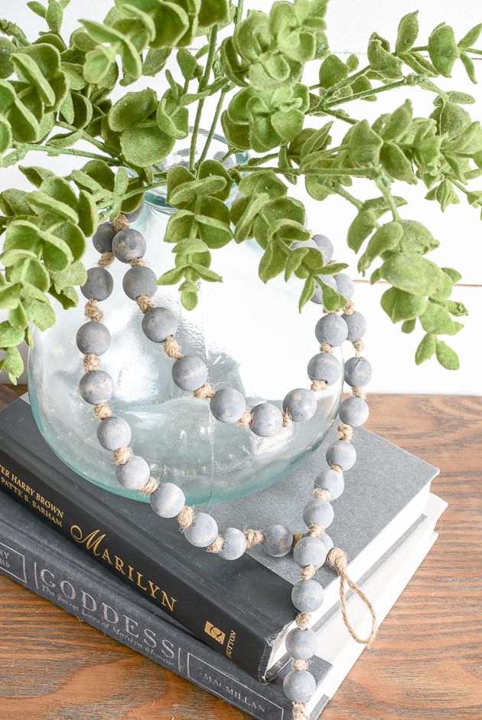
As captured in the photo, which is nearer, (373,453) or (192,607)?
(192,607)

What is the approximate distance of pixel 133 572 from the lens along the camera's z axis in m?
0.53

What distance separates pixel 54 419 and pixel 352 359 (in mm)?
235

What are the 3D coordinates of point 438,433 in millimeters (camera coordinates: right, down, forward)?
(214, 79, 775)

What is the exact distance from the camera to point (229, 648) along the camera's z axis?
1.61 feet

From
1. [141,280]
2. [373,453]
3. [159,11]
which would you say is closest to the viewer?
[159,11]

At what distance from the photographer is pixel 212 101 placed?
682 millimetres

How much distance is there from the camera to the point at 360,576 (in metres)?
0.57

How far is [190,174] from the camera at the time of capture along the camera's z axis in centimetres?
36

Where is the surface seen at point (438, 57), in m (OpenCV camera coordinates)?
(0.10, -0.16, 0.37)

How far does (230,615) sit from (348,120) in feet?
1.06

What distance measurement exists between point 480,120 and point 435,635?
48 centimetres

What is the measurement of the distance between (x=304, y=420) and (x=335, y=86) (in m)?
0.21

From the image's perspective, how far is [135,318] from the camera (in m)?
0.49

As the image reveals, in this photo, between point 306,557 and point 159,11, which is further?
point 306,557

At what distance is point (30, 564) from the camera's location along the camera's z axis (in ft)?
1.85

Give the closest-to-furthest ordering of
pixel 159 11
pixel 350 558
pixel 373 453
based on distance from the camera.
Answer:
pixel 159 11
pixel 350 558
pixel 373 453

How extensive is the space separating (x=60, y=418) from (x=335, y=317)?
211 millimetres

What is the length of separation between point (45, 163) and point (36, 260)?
436mm

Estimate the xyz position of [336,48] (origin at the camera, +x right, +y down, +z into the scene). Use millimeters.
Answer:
(86, -282, 648)

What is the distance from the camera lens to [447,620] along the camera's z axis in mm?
594

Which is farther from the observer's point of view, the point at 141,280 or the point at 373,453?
the point at 373,453

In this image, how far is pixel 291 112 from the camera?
0.33m
